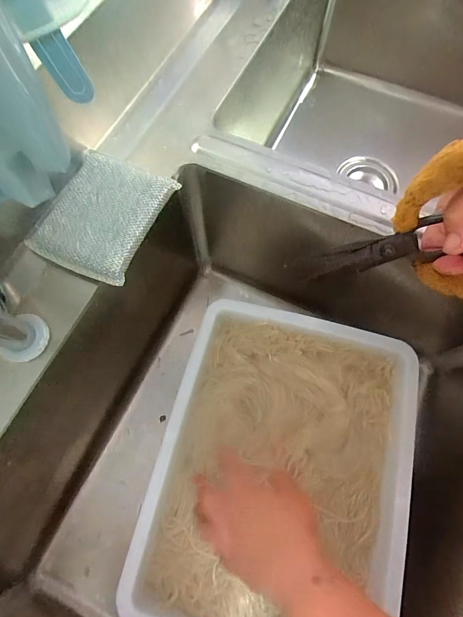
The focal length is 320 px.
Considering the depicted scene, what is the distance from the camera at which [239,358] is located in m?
0.43

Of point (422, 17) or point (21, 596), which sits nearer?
point (21, 596)

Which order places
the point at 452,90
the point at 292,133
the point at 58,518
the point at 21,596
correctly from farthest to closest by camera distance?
the point at 452,90, the point at 292,133, the point at 58,518, the point at 21,596

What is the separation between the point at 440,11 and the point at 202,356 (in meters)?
1.00

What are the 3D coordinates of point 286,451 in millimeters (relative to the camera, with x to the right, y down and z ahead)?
(68, 176, 399)

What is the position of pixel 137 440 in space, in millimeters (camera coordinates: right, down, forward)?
(-139, 195, 479)

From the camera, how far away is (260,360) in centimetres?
42.8

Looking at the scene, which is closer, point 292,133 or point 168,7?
point 168,7

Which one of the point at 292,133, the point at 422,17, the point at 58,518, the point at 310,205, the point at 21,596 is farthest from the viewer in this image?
the point at 422,17

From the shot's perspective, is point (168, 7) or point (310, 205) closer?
point (310, 205)

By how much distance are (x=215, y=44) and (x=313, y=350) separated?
16.04 inches

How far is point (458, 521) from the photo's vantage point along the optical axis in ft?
1.41

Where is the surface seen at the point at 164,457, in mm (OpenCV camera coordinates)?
(-79, 177, 385)

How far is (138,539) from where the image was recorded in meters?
0.36

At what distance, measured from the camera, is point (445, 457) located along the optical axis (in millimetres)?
470

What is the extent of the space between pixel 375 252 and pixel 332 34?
2.244 feet

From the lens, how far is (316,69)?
72.7cm

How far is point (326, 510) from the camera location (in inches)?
14.64

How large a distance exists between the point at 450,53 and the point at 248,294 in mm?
941

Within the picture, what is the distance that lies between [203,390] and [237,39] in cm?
44.8

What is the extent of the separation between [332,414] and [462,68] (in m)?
1.10

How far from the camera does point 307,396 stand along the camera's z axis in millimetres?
414

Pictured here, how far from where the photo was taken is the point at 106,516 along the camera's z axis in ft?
1.47
